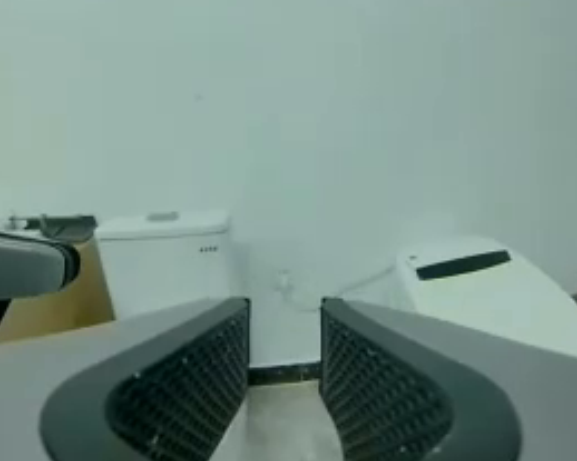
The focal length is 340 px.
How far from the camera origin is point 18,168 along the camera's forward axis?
93.7cm

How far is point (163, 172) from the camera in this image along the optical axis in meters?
0.965

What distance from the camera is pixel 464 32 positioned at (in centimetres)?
87.5

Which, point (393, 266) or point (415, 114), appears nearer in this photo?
point (415, 114)

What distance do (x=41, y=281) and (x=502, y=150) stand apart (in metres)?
1.236

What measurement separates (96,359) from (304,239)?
98.6cm

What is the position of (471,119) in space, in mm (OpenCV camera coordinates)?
(596, -333, 967)

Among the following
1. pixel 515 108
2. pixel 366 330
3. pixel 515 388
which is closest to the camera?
pixel 515 388

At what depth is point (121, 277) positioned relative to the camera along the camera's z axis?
83.7 centimetres

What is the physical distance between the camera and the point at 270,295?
1113 millimetres

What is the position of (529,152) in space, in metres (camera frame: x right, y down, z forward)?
(0.846, -0.230, 1.018)

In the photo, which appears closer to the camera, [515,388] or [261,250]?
[515,388]

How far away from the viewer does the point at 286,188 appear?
100.1cm

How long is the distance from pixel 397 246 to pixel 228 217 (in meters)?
0.550

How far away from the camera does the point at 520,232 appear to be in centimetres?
111.1

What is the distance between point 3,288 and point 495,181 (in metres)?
1.245

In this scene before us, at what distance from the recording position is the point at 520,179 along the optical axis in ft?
3.432

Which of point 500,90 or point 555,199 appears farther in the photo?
point 555,199

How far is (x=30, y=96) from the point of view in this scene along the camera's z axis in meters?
0.864

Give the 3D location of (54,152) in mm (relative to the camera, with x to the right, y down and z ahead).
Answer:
(-751, -213, 928)

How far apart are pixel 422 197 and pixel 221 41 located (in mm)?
786

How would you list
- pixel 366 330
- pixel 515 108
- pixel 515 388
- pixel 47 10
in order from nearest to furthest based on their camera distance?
pixel 515 388
pixel 366 330
pixel 47 10
pixel 515 108

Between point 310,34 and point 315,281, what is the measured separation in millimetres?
768
